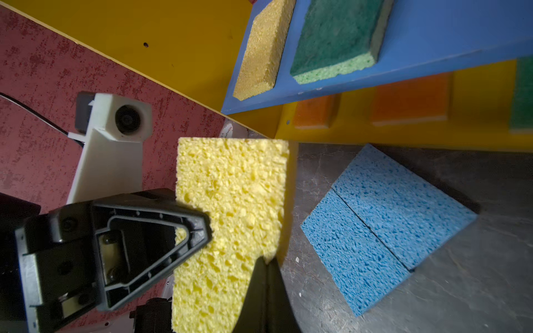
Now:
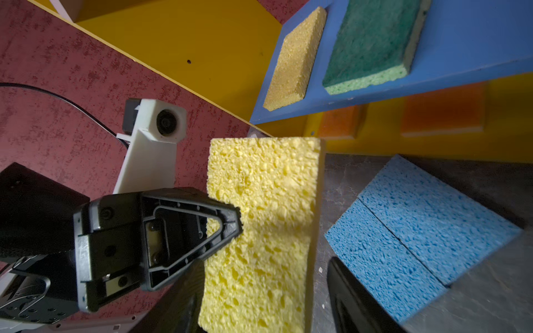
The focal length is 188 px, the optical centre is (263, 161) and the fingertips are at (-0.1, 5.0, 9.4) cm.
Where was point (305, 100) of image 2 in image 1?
[275, 89]
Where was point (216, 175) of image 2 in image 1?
[185, 178]
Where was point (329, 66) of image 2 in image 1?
[296, 53]
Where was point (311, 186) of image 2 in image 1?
[279, 193]
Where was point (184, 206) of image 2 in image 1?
[144, 215]
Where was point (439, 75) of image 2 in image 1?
[406, 65]
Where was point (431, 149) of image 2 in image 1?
[400, 138]
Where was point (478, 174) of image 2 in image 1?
[441, 162]
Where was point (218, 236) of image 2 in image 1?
[185, 246]
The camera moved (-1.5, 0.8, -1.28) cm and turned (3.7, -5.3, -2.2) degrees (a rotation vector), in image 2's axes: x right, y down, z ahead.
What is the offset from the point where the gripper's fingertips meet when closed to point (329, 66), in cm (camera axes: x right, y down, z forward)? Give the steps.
In image 1: (296, 53)
Lens distortion: small
With the camera's turn undone = (296, 53) rotated by (-3.7, 5.3, 2.2) degrees = (317, 68)
Disparity in x = 317 - 329 = -12 px
Pixels from centre = 317 - 263 = 54 px
Depth = (focal length · move right - pixels from centre · move ahead) / disparity = (188 · (-1.5) - 54 · (-1.28)) / (-12) = (-282 - (-69.12)) / (-12) = -212.88 / (-12) = 17.7 cm
Right of the camera ≈ 6.3 cm
Down from the camera ≈ -8.4 cm
From the fingertips = (right, down, depth) - fingertips = (6.3, -8.4, 17.7) - (-0.1, 5.0, 9.4) = (6.4, -13.4, 8.3) cm
Would the fingertips close on that exact spot? no
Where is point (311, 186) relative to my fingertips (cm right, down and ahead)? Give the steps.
In image 1: (279, 193)
Lens distortion: small
With the camera's turn undone = (279, 193) rotated by (-3.7, 5.3, 2.2) degrees = (296, 207)
Disparity in y = 207 - 186 = 21 px
Pixels from centre = 207 - 161 = 46 px
Depth = (focal length · move down - pixels from centre · move ahead) / disparity = (188 · 0.8 - 46 · (-1.28)) / 21 = (150.4 - (-58.88)) / 21 = 209.28 / 21 = 10.0 cm
Right of the camera = (x - centre x) · depth / focal length = (311 - 263) · 10.0 / 188 = 2.6 cm
Down from the camera = (y - centre y) · depth / focal length = (186 - 161) · 10.0 / 188 = 1.3 cm
From the fingertips = (right, down, depth) - fingertips = (2.6, 1.3, 10.0) - (-0.1, 5.0, 9.4) = (2.7, -3.7, 0.6) cm
Would the fingertips close on that exact spot? no
